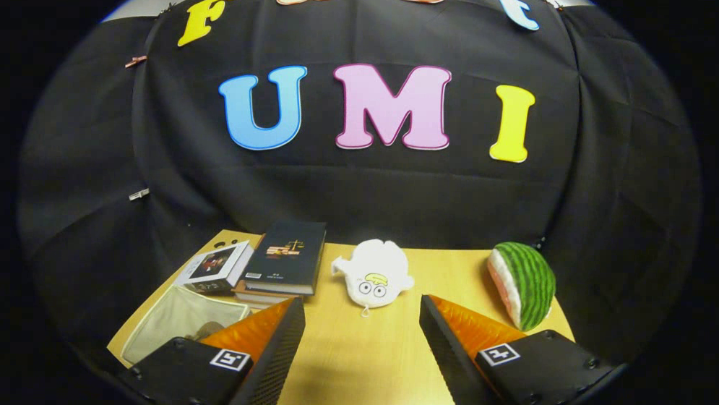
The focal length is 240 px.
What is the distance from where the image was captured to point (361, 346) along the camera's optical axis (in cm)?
39.8

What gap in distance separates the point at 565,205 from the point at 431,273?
0.694 metres

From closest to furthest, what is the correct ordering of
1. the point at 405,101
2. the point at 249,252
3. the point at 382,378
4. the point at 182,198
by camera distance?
the point at 382,378 < the point at 249,252 < the point at 405,101 < the point at 182,198

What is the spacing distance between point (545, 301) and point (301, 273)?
545mm

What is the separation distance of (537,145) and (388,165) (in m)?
0.560

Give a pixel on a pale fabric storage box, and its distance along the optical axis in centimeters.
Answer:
(183, 324), 32.4 centimeters

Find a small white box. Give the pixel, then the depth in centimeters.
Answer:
(216, 268), 50.3 centimeters

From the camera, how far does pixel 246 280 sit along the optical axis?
1.458 ft

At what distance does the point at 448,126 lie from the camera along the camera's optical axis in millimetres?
669

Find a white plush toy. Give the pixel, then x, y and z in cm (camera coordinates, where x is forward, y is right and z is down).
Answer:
(373, 280), at (48.5, 3.1, 19.3)

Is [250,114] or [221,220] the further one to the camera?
[221,220]

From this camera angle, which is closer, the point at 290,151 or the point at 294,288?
the point at 294,288

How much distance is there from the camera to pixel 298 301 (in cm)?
13.6

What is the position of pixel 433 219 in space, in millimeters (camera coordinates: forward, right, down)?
(816, 263, 69)

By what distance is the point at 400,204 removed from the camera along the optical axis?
80.3cm

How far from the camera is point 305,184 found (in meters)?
0.802

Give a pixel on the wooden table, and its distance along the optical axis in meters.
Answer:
(357, 371), 0.338 meters

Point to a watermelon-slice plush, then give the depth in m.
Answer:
(524, 284), 0.390 m

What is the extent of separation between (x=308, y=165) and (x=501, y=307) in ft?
2.457

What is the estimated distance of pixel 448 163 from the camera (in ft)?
2.376

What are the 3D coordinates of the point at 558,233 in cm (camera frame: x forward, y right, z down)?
(73.2, 84.2, 14.7)

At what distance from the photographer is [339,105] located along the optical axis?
671 millimetres
